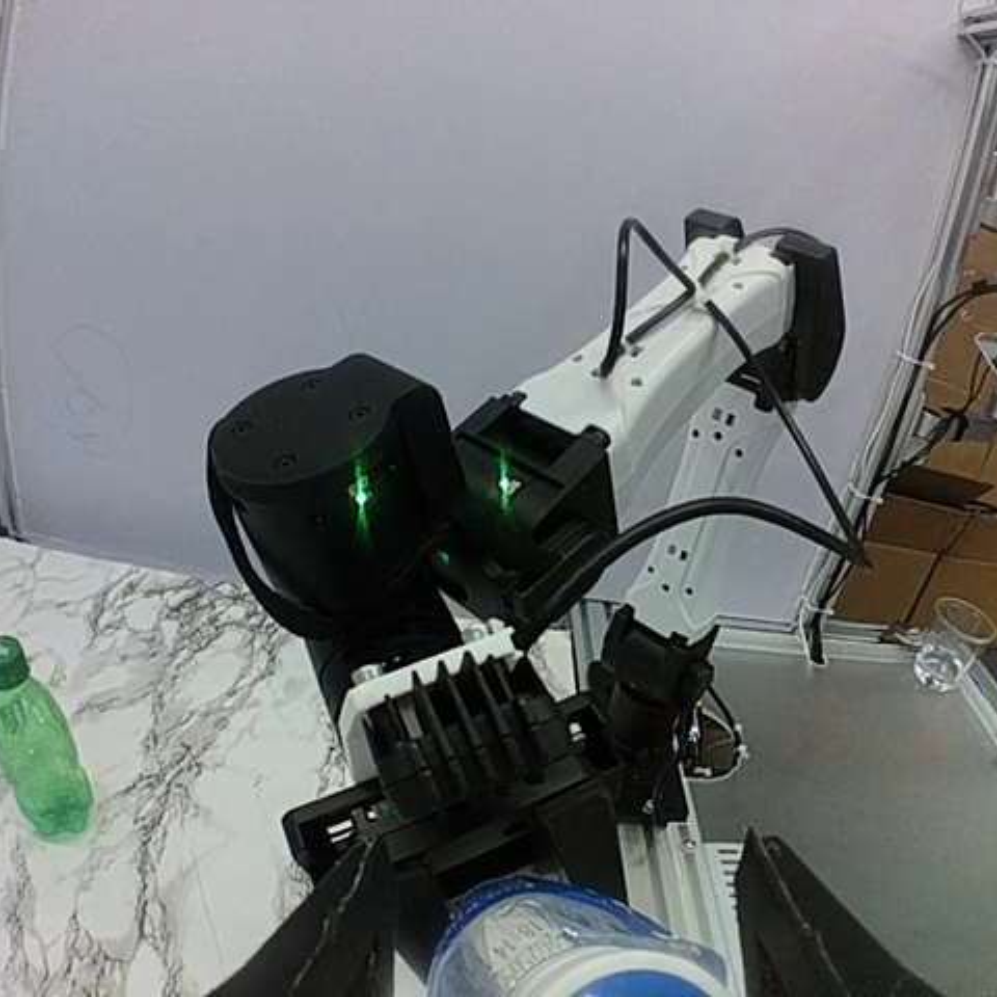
How far is the green cap at (5, 669) beyond where the jaws currently end, along the gripper axis?
about 19.0 centimetres
By how much, and which way, is the green cap at (5, 669) off to the side of the gripper?
left by 33.5 centimetres
Along the line the hand is pointing, how far ahead of the fingertips does the green bottle at (30, 732) lie?
about 18.6 centimetres
Which way, and how far, should the hand shift sideways to be centered on the green bottle at (30, 732)?
left by 33.5 centimetres
